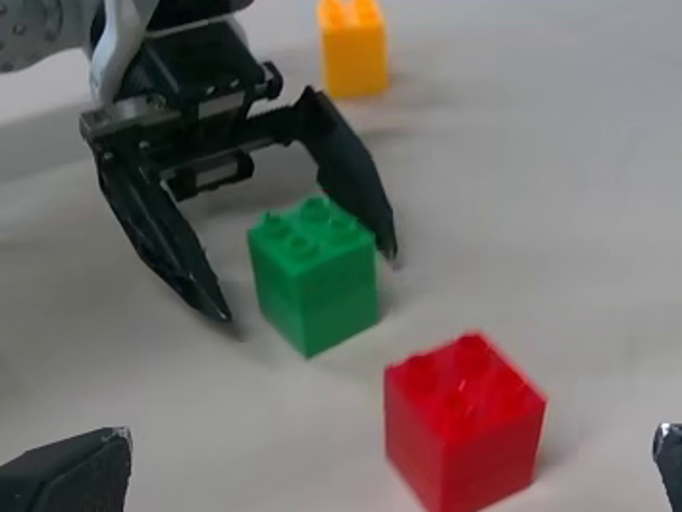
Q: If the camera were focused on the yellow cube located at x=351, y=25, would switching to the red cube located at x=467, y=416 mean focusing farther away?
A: No
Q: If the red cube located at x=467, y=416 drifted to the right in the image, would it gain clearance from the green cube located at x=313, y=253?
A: Yes
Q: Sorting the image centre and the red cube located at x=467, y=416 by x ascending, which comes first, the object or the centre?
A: The centre
